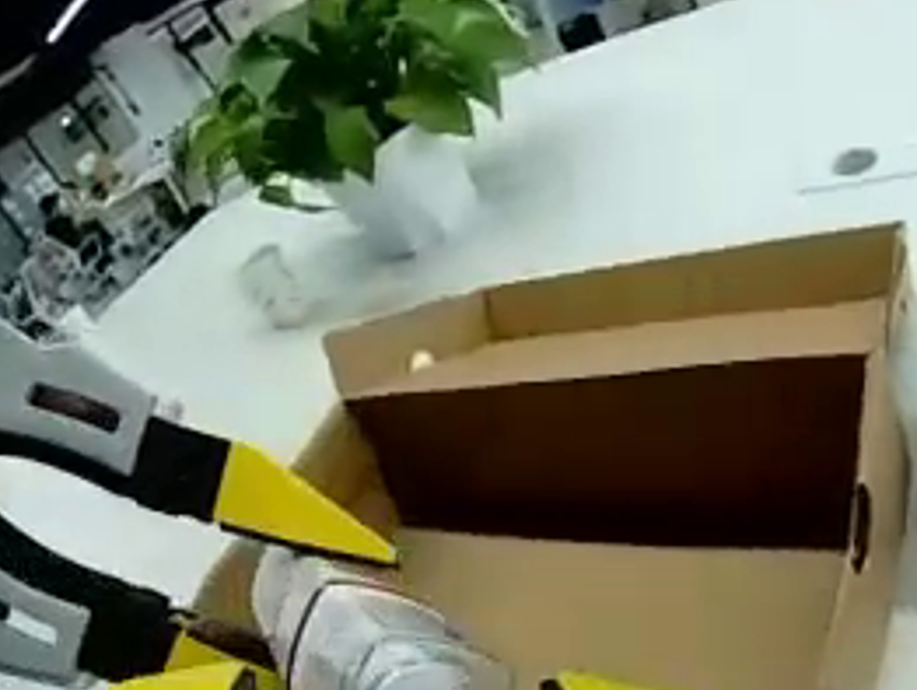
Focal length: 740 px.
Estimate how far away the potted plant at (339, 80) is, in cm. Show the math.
Real span ≈ 23.7 cm
Opposite edges: (243, 45), (470, 128)
Apparent span = √((470 − 243)² + (128 − 45)²) = 242 px
Distance from the camera = focal length × real span / apparent span = 740 × 23.7 / 242 = 72.5 cm
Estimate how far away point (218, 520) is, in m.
0.170
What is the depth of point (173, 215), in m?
5.912
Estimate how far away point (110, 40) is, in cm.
588.5
